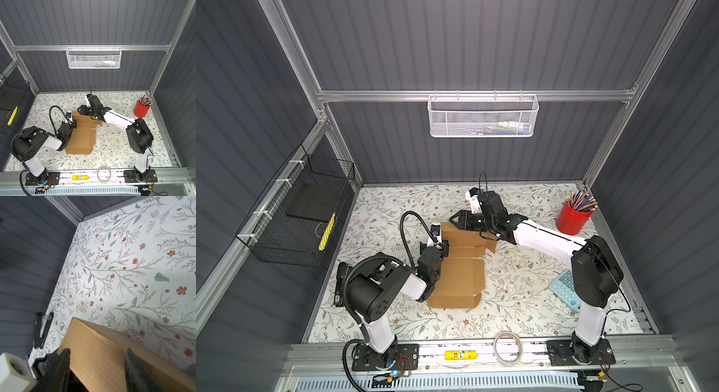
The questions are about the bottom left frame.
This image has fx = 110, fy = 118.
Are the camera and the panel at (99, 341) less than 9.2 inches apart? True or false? True.
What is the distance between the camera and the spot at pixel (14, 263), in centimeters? 45.6 centimeters.
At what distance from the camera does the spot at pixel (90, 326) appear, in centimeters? 13.9 centimeters.
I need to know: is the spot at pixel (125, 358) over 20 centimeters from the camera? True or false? False.
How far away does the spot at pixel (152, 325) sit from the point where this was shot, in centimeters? 22.9 centimeters.
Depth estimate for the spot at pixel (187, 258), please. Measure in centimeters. 21.7 centimeters.
